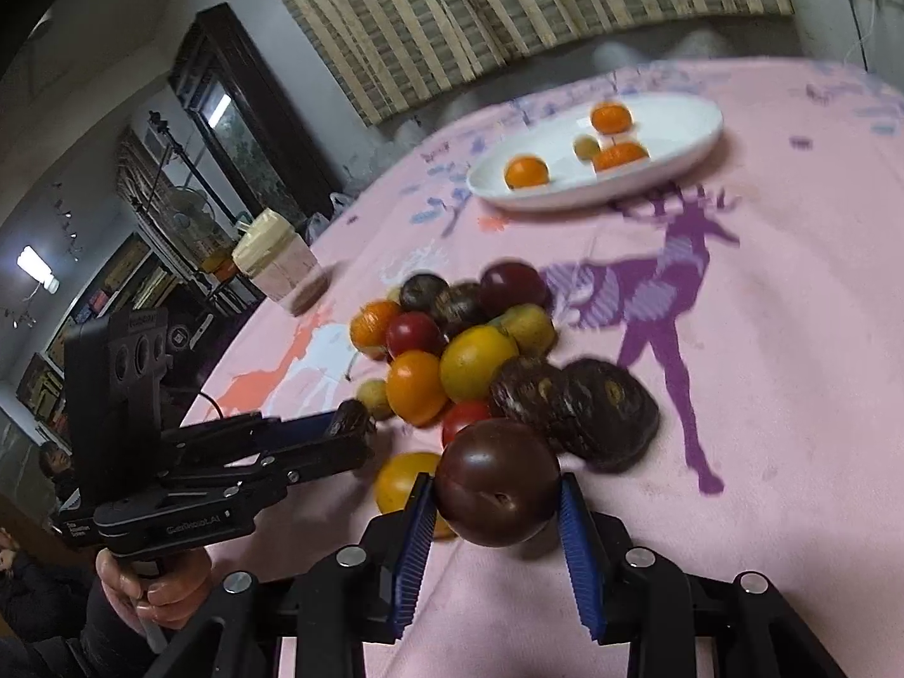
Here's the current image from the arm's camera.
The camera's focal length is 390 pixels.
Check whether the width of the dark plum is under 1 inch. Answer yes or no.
No.
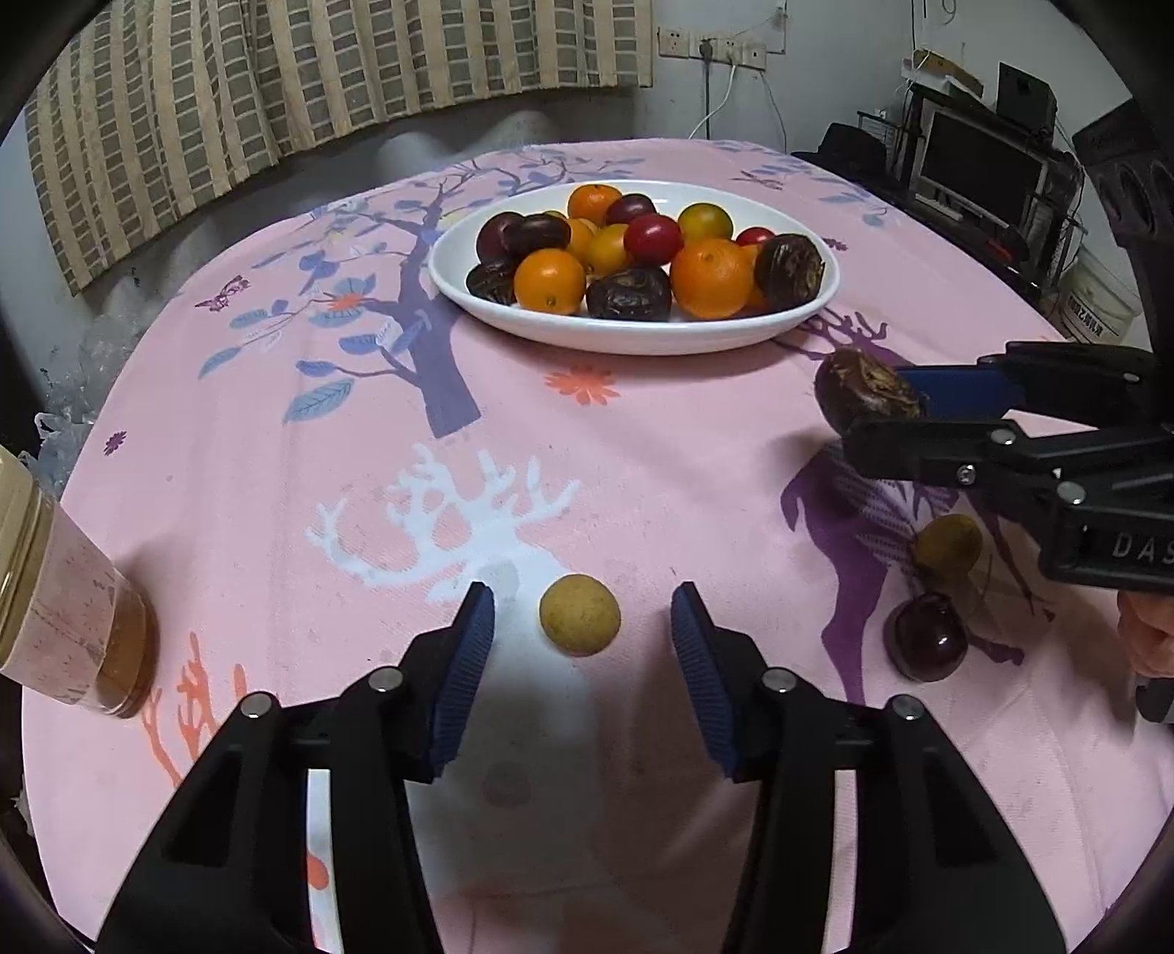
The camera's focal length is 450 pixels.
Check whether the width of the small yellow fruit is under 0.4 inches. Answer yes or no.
No.
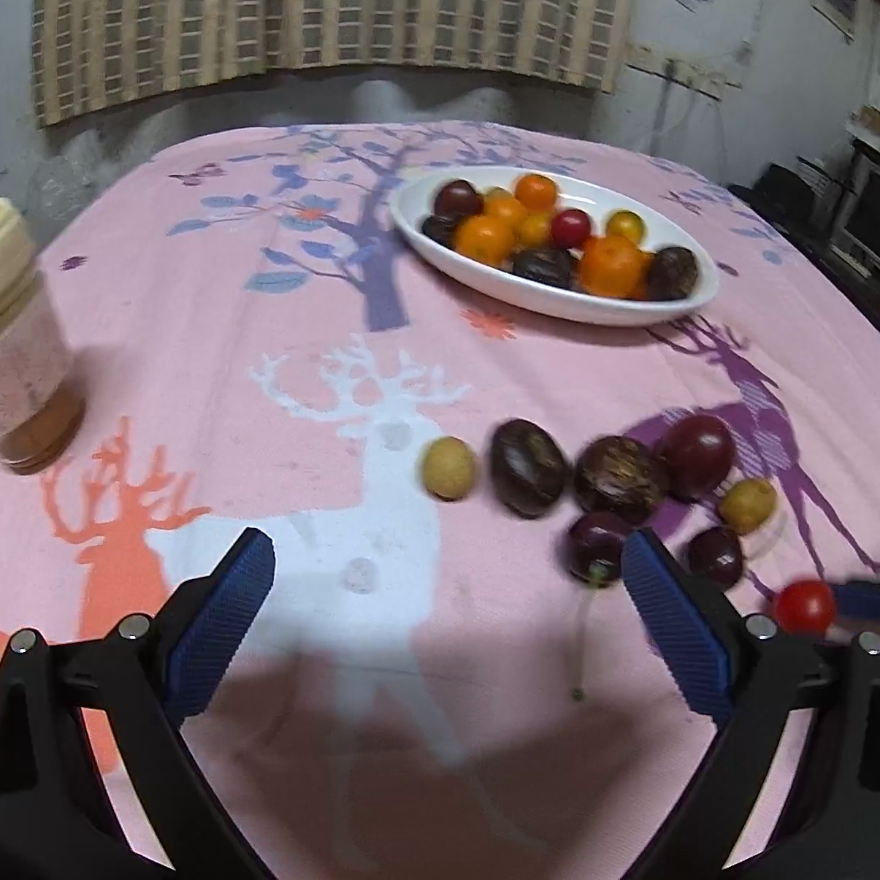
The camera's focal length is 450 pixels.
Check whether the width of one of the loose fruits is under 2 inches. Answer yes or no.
Yes.
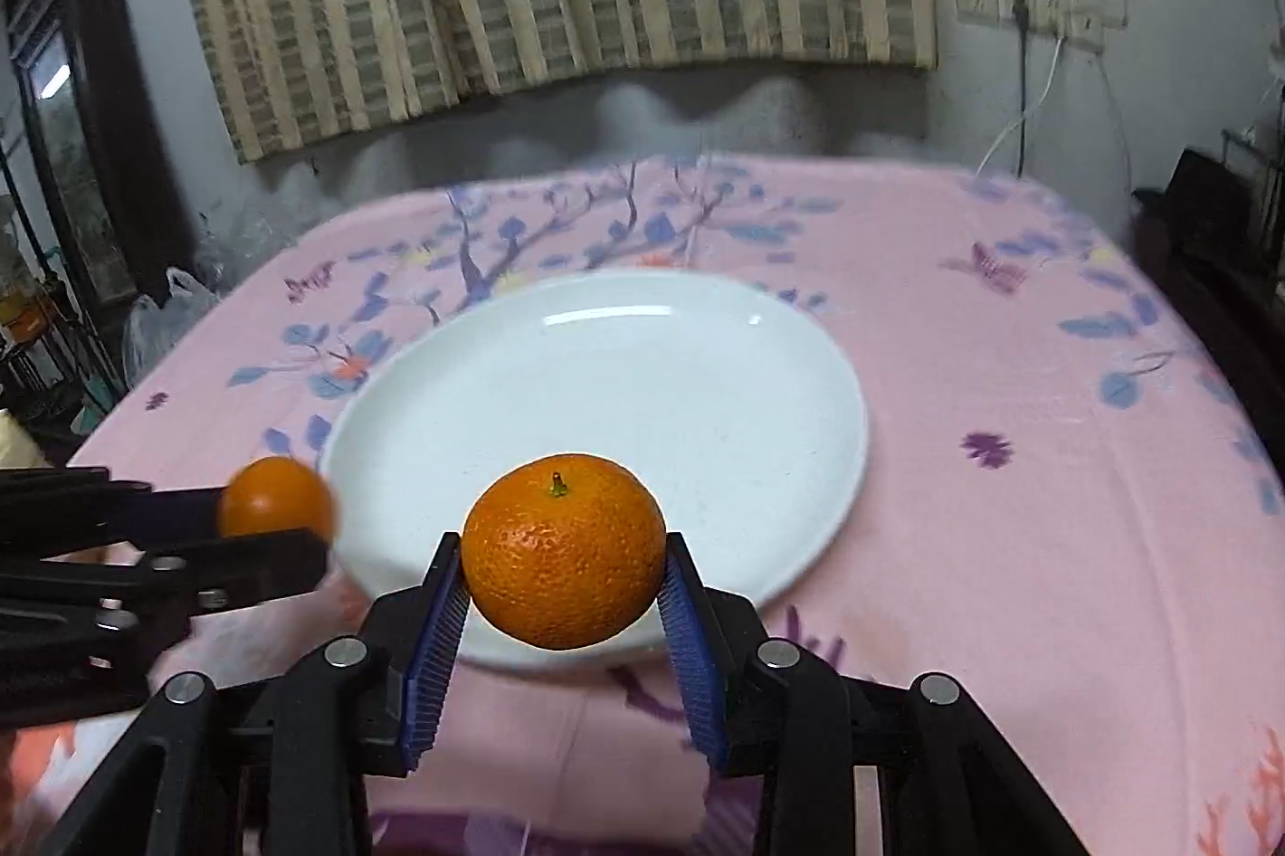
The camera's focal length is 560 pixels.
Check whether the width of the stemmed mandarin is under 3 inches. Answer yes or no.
Yes.
